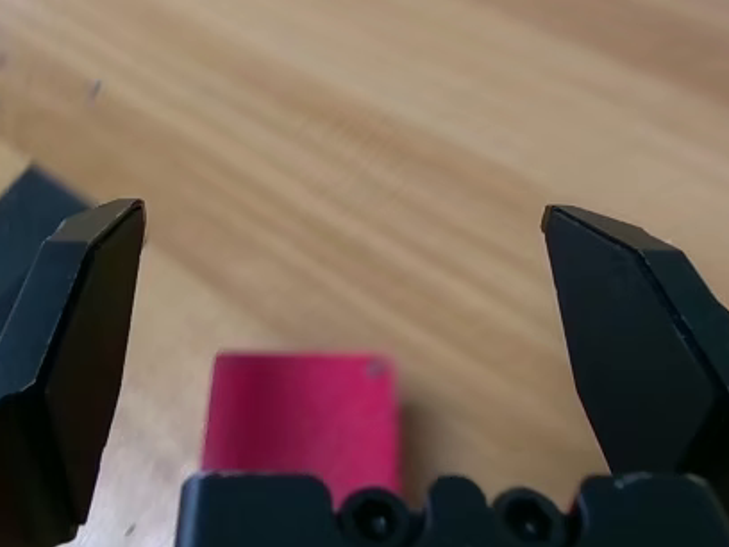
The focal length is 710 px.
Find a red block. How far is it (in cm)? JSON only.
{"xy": [306, 419], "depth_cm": 14.4}
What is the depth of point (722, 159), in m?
0.20
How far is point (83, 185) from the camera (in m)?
0.23
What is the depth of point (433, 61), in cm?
24.0
